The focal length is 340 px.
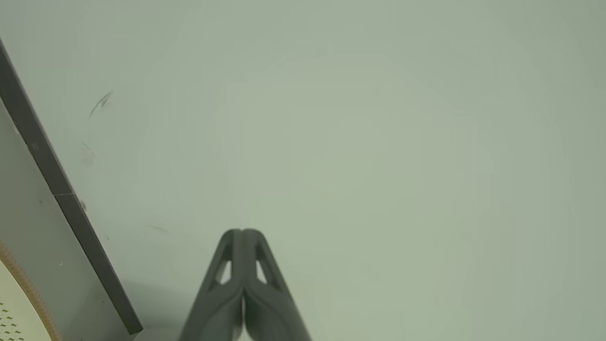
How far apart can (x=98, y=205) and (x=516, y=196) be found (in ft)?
2.405

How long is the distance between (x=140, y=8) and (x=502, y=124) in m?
0.538

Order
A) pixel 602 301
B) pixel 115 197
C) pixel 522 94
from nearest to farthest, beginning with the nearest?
pixel 522 94 < pixel 115 197 < pixel 602 301

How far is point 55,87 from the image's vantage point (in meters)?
0.503

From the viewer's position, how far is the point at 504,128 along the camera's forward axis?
54.0 centimetres

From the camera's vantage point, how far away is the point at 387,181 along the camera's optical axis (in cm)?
58.9

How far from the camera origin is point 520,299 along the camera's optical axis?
2.290ft

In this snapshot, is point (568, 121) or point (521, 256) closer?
point (568, 121)

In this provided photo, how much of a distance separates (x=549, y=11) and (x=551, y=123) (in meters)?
0.153

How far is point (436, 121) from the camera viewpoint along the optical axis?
0.538 meters

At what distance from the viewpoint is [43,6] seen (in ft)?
1.468

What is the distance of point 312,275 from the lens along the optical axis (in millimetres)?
690

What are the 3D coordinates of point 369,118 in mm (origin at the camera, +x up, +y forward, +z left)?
(76, 538, -97)

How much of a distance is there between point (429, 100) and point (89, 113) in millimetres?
528

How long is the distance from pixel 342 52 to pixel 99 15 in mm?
347

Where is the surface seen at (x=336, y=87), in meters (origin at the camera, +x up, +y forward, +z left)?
(0.118, 0.516, -0.047)

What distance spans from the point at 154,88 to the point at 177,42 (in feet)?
0.263

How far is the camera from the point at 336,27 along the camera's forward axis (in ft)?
1.571

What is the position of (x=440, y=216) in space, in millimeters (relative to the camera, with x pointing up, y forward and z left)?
(-79, 616, -231)

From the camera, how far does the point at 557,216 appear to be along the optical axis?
1.987 ft

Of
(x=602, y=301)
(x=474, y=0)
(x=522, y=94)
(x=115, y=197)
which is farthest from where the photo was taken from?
(x=602, y=301)

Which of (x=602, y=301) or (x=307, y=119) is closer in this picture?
(x=307, y=119)

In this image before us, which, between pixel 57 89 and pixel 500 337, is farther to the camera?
pixel 500 337
